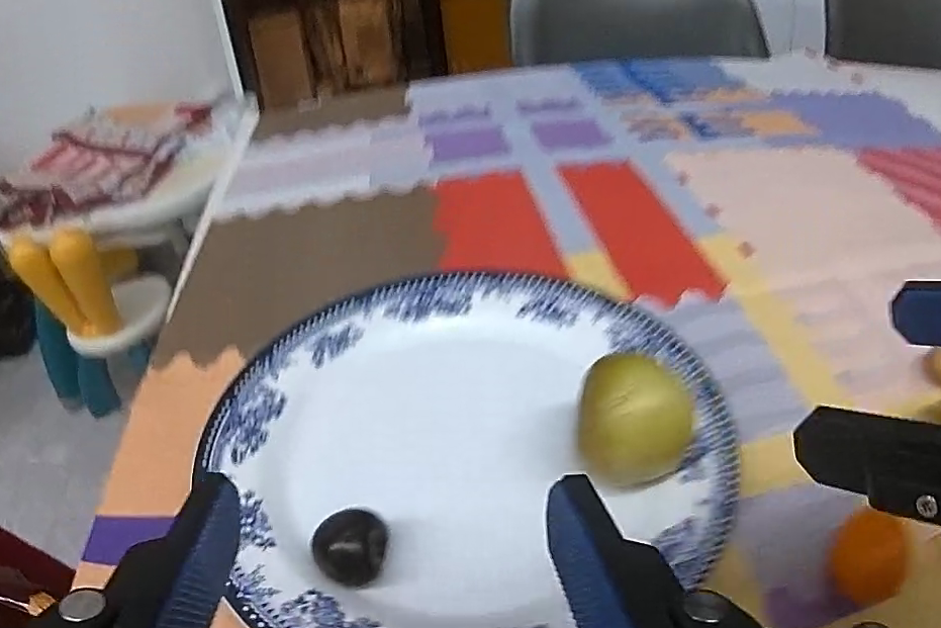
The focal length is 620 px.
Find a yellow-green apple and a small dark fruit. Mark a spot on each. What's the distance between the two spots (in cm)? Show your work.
Yellow-green apple: at (636, 420), depth ≈ 19.5 cm
Small dark fruit: at (351, 546), depth ≈ 19.7 cm
Offset across the image ≈ 10.4 cm
Depth offset = 19.7 - 19.5 = 0.2 cm
Total distance = sqrt(offset across the image^2 + depth offset^2) = sqrt(10.4^2 + 0.2^2) = 10.4 cm
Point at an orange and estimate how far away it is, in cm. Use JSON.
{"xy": [871, 556], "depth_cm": 15.2}
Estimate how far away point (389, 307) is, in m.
0.32
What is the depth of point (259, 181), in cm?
50.4
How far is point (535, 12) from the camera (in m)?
0.66
